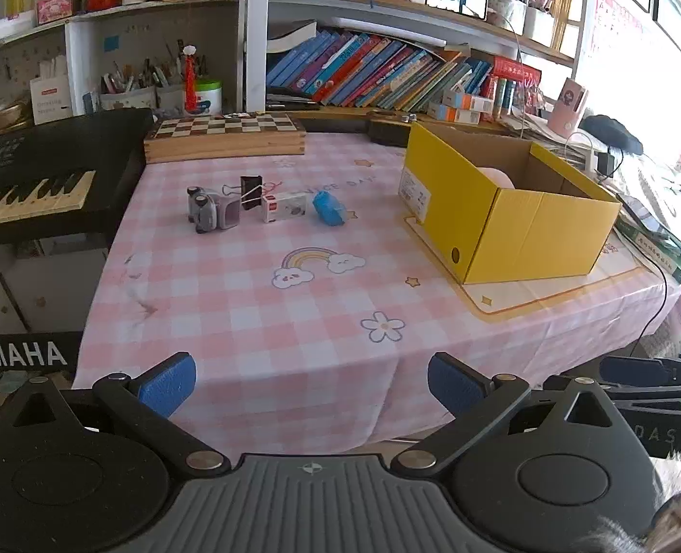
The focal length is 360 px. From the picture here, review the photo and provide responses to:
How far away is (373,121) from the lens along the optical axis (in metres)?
0.691

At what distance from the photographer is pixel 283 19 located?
753mm

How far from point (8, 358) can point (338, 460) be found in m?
1.012

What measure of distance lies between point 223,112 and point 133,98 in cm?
22.7

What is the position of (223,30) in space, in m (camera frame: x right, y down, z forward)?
(-0.290, -0.642, 0.744)

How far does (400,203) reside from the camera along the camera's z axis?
51.1cm

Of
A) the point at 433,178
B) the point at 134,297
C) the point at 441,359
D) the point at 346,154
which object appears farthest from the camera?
the point at 346,154

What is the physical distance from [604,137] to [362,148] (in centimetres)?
124.4

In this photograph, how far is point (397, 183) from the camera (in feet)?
1.865

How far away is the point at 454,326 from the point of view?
0.328 metres

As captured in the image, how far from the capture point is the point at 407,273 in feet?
1.255

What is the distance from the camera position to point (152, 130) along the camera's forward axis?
555mm

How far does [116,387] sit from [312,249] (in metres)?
0.323

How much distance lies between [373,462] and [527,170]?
60.9cm

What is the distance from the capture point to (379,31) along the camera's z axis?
688 millimetres

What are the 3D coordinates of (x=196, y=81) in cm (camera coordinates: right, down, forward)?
(-31.6, -44.0, 68.2)

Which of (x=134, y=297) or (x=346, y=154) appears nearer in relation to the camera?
(x=134, y=297)

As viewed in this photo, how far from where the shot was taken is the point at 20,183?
0.421 metres

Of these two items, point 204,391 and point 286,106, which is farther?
point 286,106

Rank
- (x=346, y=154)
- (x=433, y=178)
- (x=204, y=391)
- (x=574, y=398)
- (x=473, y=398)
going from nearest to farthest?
(x=574, y=398)
(x=473, y=398)
(x=204, y=391)
(x=433, y=178)
(x=346, y=154)

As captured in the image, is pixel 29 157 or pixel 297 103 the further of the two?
pixel 297 103

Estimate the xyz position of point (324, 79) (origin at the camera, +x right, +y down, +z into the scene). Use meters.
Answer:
(-0.031, -0.454, 0.749)
